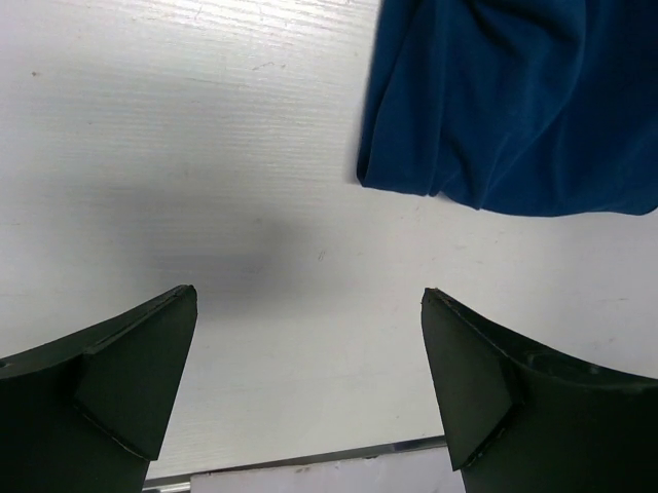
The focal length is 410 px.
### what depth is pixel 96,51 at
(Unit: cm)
Around 18.0 centimeters.

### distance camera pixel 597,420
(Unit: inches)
Pixel 597,420 sits about 2.1 inches away.

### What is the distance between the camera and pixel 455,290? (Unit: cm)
Its depth is about 30.8 centimeters.

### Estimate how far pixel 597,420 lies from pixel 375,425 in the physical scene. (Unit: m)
About 0.336 meters, straight-line.

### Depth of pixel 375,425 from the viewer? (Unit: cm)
I'd say 36.1 centimeters.

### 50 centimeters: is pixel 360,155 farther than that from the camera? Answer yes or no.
no

